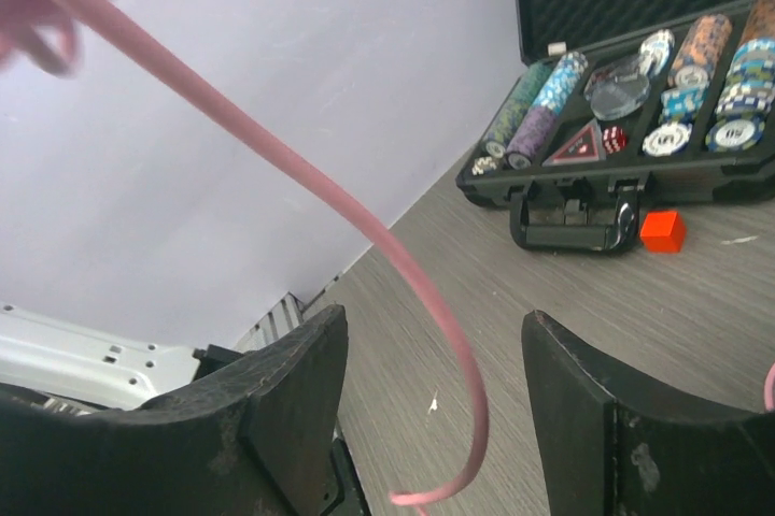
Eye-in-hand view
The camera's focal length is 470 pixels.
**To retreat from the black case at pixel [633, 182], should a gripper at the image's centre head left or right in the picture?**
Left

**As a diptych made by cutting this image in two, which panel shows the part of the black case at pixel [633, 182], right or left?**
Right

**Taking max over x of the image's centre point and the small orange cube at pixel [664, 226], which would be picked, the object or the centre?**
The object

